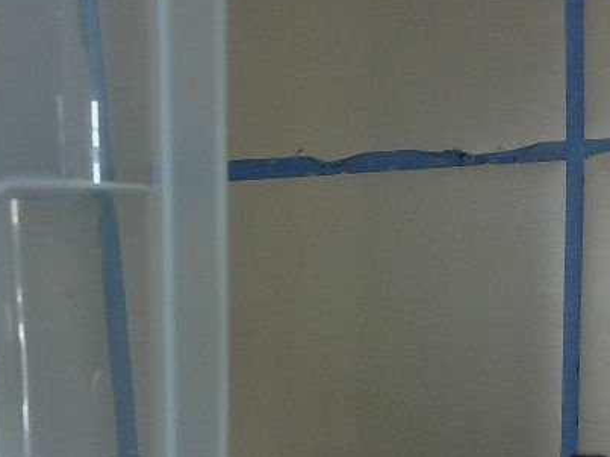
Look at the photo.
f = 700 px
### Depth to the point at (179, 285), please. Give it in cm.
35.1 cm

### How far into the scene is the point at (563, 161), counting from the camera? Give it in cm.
36.4 cm

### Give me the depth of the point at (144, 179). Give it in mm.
340 mm

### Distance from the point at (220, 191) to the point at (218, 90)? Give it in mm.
49 mm

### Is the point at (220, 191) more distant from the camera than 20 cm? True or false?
True

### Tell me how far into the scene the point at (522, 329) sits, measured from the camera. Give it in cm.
37.8 cm

